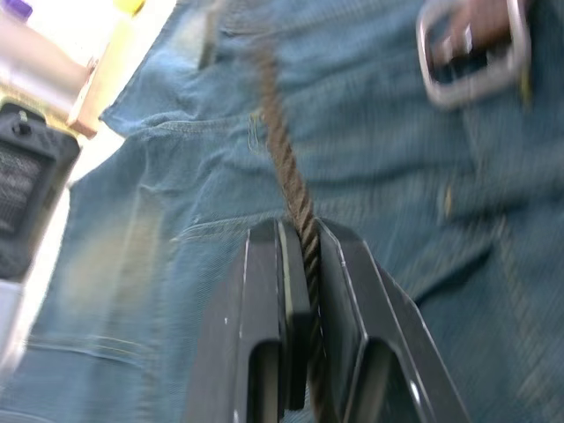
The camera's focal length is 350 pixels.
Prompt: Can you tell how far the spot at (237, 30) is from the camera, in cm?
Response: It's roughly 31.8 cm from the lens.

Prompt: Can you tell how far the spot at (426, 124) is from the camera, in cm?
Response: It's roughly 16.1 cm from the lens.

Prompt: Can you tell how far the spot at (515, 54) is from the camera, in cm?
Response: It's roughly 12.6 cm from the lens.

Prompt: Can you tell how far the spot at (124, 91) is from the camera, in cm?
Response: It's roughly 48.2 cm from the lens.

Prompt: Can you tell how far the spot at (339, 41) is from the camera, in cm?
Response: It's roughly 22.8 cm from the lens.

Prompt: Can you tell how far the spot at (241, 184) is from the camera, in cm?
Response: It's roughly 23.5 cm from the lens.

